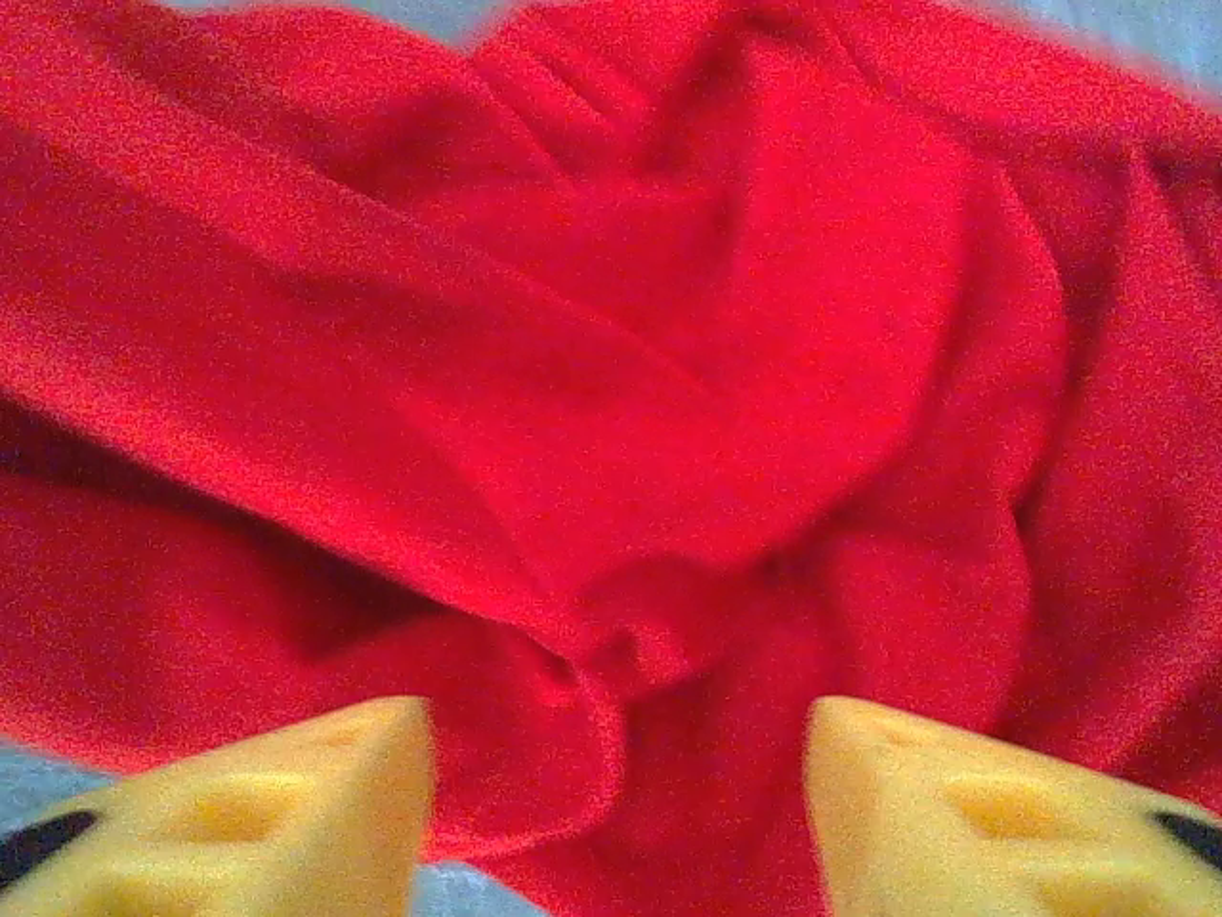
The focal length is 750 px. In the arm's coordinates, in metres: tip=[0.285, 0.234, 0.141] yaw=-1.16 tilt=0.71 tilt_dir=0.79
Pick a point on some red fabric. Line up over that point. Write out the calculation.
Red fabric: pixel (673, 253)
Going straight down, the gripper lands at: (733, 670)
Offset right in the picture ≈ -0.014 m
Offset up in the picture ≈ 0.109 m
Picture right, in the arm's axes = (cos(yaw), sin(yaw)) = (cos(-1.16), sin(-1.16)) = (0.399, -0.917)
Picture up, in the arm's axes = (-sin(yaw), cos(yaw)) = (0.917, 0.399)
Move = offset right × picture right + offset up × picture up = -0.014 × (0.399, -0.917) + 0.109 × (0.917, 0.399) = (0.094, 0.056) m
Target = tip + move = (0.285, 0.234) + (0.094, 0.056) = (0.379, 0.290) m
Length of the move = √(0.094² + 0.056²) = 0.109 m
Lined up to begin with (within 0.02 m)? 0.109 ≥ 0.02, so no
